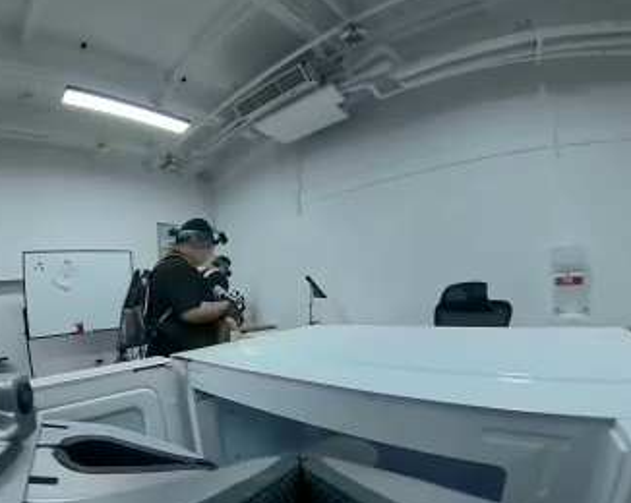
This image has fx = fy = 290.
Query: what is distance of pixel [548, 200] to the camera
Result: Approximately 1.94 metres.
Query: What distance separates pixel [403, 260] from the camera?
Result: That's 2.64 metres.
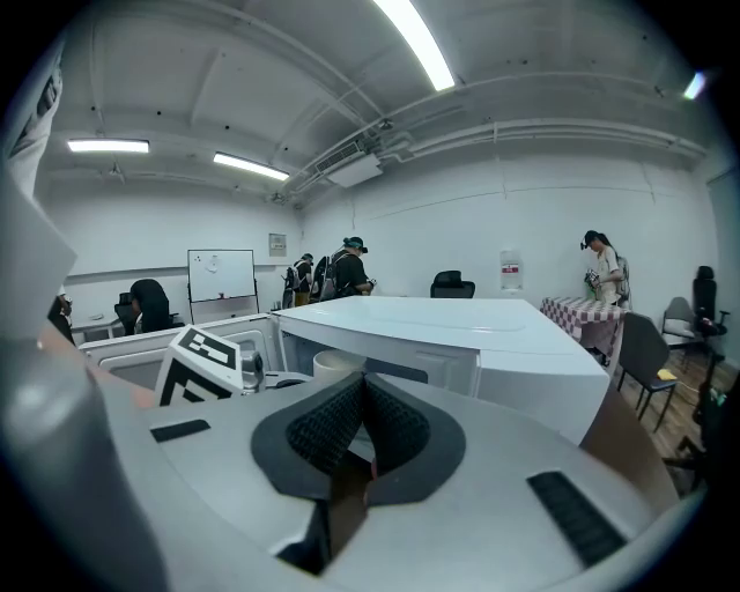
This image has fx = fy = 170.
Query: what is distance of pixel [526, 326] to the camera
Result: Approximately 0.15 metres.
Query: What distance separates pixel [343, 360] from the camera?
Result: That's 0.25 metres.
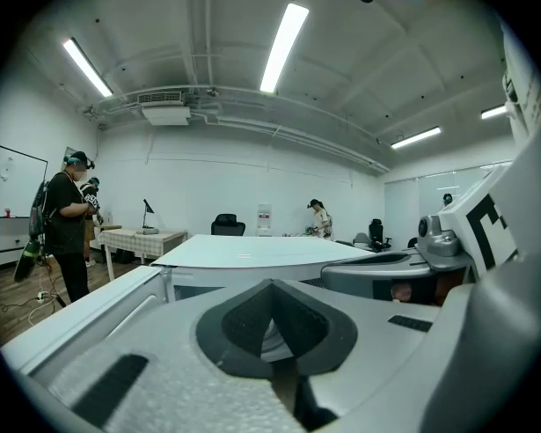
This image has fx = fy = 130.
Query: what is distance of pixel [167, 184] to the camera
Result: Approximately 2.16 metres.
Query: What distance separates pixel [289, 253] from the camera?
Result: That's 0.27 metres.
